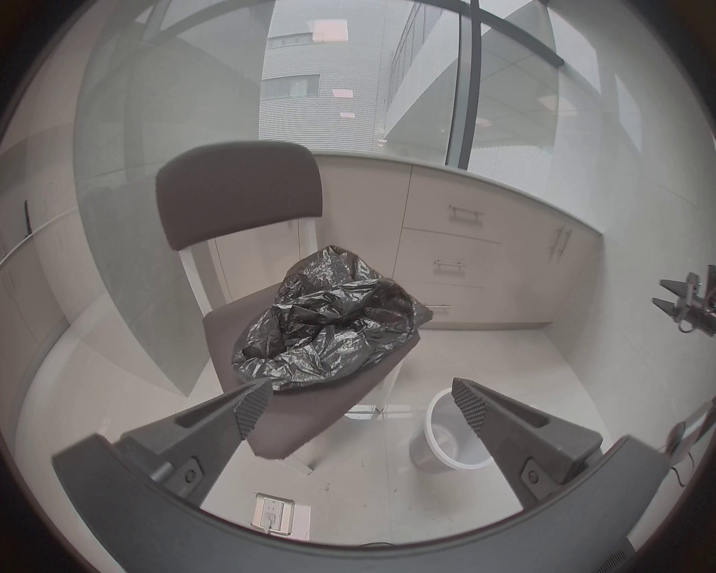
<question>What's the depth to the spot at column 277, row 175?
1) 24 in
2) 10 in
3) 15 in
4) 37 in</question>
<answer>3</answer>
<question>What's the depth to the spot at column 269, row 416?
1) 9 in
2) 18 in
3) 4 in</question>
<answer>1</answer>
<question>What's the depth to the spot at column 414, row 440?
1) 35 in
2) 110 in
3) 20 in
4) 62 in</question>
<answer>3</answer>
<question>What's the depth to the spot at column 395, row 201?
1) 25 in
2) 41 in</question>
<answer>1</answer>
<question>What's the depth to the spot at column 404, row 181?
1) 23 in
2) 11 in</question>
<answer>1</answer>
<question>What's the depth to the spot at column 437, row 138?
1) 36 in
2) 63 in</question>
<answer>1</answer>
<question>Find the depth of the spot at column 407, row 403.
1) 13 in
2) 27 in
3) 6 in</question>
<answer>2</answer>
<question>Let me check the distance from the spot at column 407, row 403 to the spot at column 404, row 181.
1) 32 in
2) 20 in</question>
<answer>1</answer>
